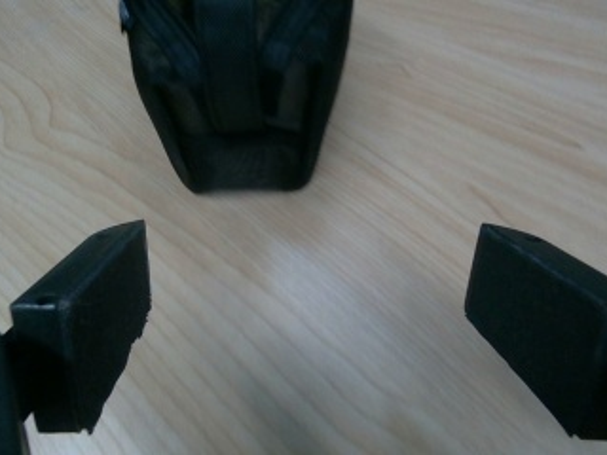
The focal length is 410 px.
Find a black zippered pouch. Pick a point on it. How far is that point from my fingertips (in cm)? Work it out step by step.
Where the fingertips would meet: pixel (299, 251), depth ~ 11.2 cm
Black zippered pouch: pixel (238, 59), depth ~ 12.9 cm
Forward = object depth - fingertip depth = 12.9 - 11.2 = 1.7 cm
Right of the fingertips ~ -1.8 cm
Down from the fingertips ~ -5.9 cm
Total distance = sqrt(forward**2 + right**2 + down**2) = sqrt(1.7**2 + (-1.8)**2 + (-5.9)**2) = 6.4 cm
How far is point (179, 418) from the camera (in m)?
0.130
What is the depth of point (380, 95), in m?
0.226
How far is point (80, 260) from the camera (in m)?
0.076
